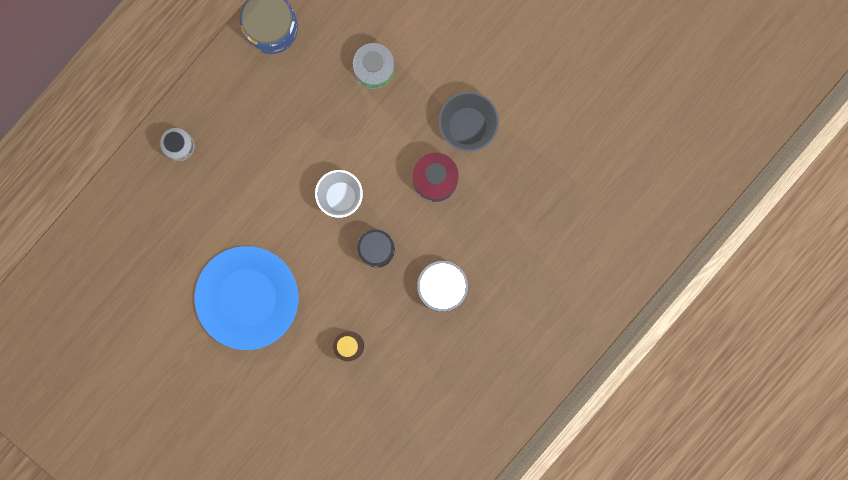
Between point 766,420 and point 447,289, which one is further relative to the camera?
point 766,420

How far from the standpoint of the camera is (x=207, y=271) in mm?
4363

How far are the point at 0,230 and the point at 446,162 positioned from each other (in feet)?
3.877

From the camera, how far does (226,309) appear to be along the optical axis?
437.2 centimetres

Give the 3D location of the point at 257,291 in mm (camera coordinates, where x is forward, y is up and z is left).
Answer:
(4373, -77, 248)

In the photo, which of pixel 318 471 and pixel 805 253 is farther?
pixel 805 253

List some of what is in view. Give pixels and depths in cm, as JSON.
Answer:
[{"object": "jar", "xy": [269, 25], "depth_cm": 424.5}, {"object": "can", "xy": [376, 248], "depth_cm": 424.4}]

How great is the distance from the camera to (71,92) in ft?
16.842

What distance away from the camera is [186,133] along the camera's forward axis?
4.314 m

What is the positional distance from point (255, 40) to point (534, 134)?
1.478 ft

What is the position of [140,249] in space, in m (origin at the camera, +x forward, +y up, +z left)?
(4.378, -0.014, 0.423)

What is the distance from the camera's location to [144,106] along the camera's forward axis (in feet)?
16.840

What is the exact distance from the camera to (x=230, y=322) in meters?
4.371

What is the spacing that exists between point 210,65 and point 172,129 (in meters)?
0.133

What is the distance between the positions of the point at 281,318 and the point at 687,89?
0.695 metres

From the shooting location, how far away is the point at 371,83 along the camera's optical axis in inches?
169.23

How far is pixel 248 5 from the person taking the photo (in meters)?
4.246

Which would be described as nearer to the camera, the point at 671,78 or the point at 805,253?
the point at 671,78
